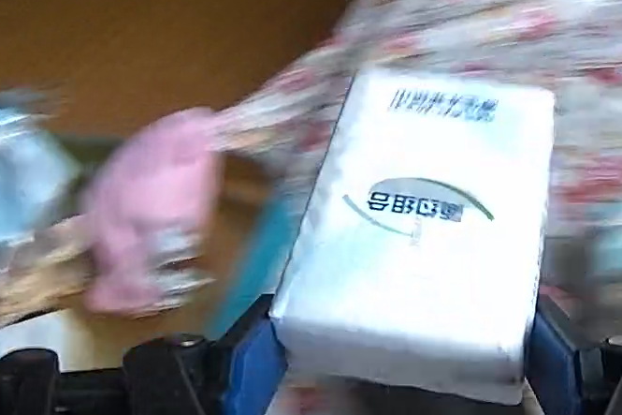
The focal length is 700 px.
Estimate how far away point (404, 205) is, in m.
0.130
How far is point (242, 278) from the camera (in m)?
0.313
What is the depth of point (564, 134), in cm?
39.7
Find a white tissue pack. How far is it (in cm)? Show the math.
Pixel: (413, 268)
Edges: (306, 213), (542, 249)
Size in the image = sqrt((542 - 306)^2 + (249 - 213)^2) = 239 px
Actual size: about 4.5 cm
Distance = focal length * actual size / size in the image = 700 * 4.5 / 239 = 13.2 cm
